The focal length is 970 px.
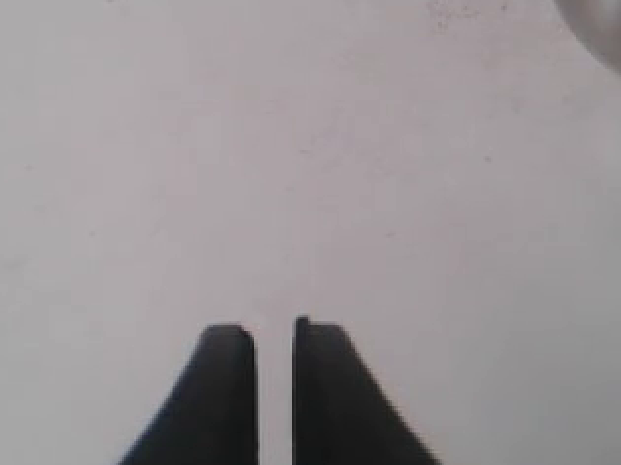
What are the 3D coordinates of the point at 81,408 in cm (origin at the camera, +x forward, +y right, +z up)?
(33.8, -7.9, -6.0)

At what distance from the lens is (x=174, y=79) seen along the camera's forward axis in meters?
0.41

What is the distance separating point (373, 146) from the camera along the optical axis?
14.65 inches

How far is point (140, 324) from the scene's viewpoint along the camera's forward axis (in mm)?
352

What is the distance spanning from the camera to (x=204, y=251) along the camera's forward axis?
1.192 ft

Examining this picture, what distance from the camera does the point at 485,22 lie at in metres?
0.39

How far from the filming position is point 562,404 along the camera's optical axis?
307 mm

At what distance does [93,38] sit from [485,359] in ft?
0.76

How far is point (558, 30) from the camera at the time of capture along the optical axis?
1.253ft

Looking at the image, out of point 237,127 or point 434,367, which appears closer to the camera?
point 434,367

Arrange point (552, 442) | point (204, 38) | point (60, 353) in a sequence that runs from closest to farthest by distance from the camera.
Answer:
point (552, 442) < point (60, 353) < point (204, 38)

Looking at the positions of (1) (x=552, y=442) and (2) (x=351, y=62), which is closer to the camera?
(1) (x=552, y=442)

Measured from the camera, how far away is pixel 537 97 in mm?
368

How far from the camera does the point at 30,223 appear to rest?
386mm

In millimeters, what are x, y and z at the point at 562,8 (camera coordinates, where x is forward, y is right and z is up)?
(345, 90, 80)

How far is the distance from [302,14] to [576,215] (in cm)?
14.9

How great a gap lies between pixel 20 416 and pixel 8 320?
0.04m

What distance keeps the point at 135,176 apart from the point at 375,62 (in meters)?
0.11

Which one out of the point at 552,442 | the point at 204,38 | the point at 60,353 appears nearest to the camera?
the point at 552,442

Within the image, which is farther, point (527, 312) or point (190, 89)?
point (190, 89)

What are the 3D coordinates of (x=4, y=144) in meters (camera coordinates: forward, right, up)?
(0.410, -0.131, 0.037)

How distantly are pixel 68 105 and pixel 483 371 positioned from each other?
21.2 cm

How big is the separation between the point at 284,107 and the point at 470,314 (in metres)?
0.12
